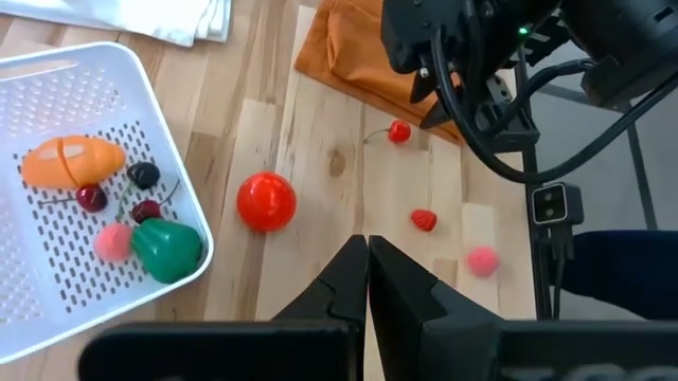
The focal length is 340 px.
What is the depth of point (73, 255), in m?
0.29
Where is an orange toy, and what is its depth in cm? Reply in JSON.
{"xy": [74, 160], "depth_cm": 28.0}
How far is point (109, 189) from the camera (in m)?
0.31
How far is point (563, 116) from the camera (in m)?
1.66
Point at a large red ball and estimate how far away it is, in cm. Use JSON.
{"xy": [267, 199], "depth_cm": 30.8}
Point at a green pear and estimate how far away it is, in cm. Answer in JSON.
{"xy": [165, 241], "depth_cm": 27.3}
